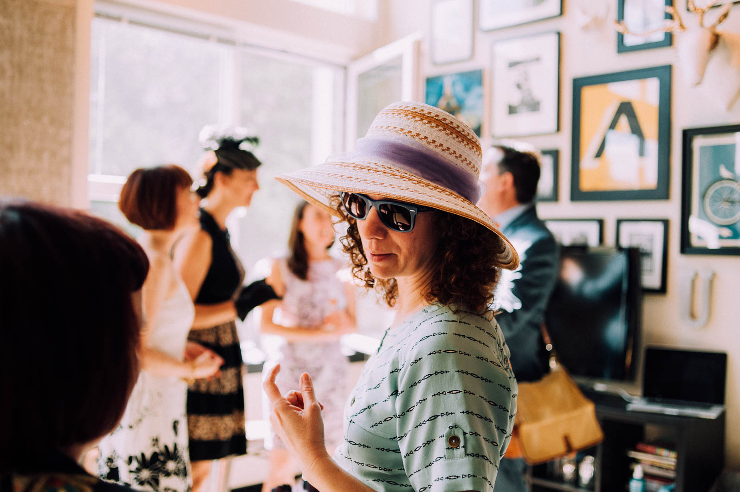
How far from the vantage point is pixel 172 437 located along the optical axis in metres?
2.00

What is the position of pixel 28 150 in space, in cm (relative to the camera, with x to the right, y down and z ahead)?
(-159, -44, 282)

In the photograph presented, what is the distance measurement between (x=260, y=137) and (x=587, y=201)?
6.89 ft

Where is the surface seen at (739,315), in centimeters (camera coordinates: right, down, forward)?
(172, 32, 281)

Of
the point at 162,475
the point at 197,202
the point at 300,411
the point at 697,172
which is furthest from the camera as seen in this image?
the point at 697,172

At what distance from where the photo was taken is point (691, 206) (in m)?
2.97

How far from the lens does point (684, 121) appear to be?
9.88ft

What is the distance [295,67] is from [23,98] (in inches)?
76.3

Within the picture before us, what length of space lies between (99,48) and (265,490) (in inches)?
97.2

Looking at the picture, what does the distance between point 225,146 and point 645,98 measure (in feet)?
7.00

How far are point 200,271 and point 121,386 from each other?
5.71 ft

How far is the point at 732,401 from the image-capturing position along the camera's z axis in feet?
9.27

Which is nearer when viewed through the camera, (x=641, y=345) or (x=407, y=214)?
(x=407, y=214)

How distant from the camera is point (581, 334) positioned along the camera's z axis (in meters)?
3.05

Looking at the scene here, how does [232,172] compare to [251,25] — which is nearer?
[232,172]

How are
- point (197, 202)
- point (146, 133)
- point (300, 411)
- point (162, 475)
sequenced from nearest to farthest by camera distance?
1. point (300, 411)
2. point (162, 475)
3. point (197, 202)
4. point (146, 133)

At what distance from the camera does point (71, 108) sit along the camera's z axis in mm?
2965

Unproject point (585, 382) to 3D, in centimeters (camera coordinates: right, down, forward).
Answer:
(115, 73, 322)

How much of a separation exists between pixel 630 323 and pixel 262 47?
283 centimetres

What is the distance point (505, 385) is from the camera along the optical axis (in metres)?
0.92

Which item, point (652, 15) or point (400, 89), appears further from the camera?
point (400, 89)

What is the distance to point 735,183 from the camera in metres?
2.83

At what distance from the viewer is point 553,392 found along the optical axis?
2338mm
